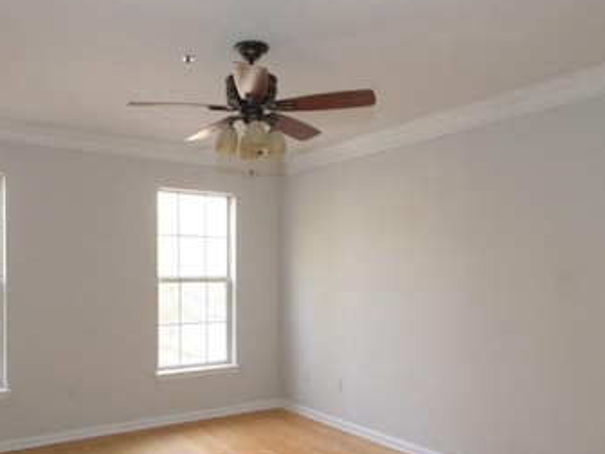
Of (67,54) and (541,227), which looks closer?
(67,54)

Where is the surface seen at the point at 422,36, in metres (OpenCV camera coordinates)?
(0.58, -0.93, 2.86)

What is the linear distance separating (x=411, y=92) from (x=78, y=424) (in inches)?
143

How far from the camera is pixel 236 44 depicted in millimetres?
2833

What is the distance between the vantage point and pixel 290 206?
559cm

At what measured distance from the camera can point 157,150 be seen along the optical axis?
4.87 m

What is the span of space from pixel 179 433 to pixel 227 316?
1.26m

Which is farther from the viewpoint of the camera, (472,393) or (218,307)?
(218,307)

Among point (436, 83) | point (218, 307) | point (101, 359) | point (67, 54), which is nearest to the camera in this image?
point (67, 54)

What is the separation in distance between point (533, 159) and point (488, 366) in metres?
1.39

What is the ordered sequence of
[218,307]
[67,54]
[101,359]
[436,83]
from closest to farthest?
[67,54], [436,83], [101,359], [218,307]

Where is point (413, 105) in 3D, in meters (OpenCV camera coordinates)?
(0.75, -0.83, 3.96)

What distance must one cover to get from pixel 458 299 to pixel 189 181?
102 inches

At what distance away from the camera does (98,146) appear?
456cm

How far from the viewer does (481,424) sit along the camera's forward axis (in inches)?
149

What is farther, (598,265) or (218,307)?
(218,307)

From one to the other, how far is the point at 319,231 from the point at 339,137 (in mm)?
921

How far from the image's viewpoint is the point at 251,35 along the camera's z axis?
277 cm

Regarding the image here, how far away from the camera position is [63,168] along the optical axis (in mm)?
4400

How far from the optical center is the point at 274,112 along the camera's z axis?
288 cm

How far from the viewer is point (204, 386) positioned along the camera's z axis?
504 centimetres

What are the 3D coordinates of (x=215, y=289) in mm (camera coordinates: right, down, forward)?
(-874, 620, 5308)

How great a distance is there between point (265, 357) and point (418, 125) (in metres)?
2.71
